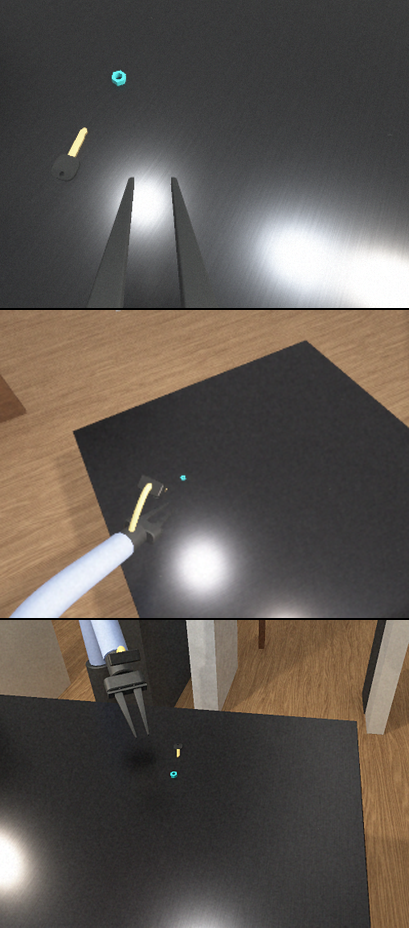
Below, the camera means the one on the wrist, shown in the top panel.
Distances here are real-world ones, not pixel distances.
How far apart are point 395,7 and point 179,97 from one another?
1.052 ft

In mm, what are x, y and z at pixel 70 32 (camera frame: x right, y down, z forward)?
(-153, -138, 230)

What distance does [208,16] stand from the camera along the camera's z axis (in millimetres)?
277

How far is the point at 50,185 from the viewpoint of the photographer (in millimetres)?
178

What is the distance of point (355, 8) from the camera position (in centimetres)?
32.6

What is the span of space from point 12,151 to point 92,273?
0.122 metres

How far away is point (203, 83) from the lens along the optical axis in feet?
0.791

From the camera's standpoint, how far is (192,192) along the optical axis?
0.202m

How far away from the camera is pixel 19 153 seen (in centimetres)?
17.9

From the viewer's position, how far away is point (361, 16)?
322 mm

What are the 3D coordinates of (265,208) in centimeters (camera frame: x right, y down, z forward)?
(4.6, 4.3, 21.1)

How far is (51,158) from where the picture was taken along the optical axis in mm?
184

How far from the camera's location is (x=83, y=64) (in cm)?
22.0

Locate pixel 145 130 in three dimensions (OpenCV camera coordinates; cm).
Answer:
(-5.6, -2.1, 21.1)
